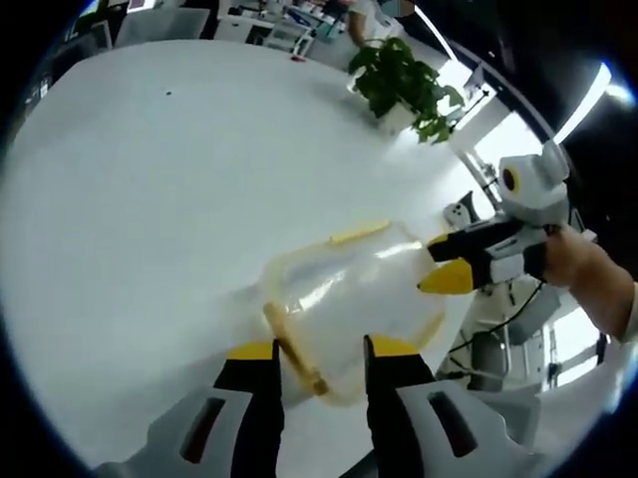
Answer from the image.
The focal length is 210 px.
- Please report the distance between the lens and the spot at (x=287, y=417). Reply in plain English.
- From the look of it, the spot at (x=287, y=417) is 130 mm from the camera.
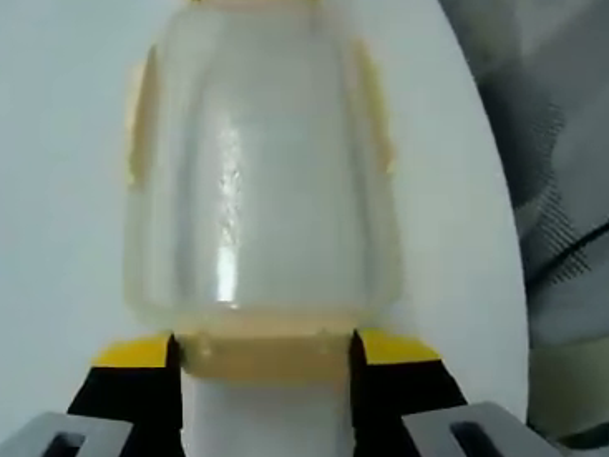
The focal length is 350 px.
- Please report the distance between the lens and the spot at (x=72, y=135). Reply in plain English.
- From the look of it, the spot at (x=72, y=135) is 208 mm from the camera.
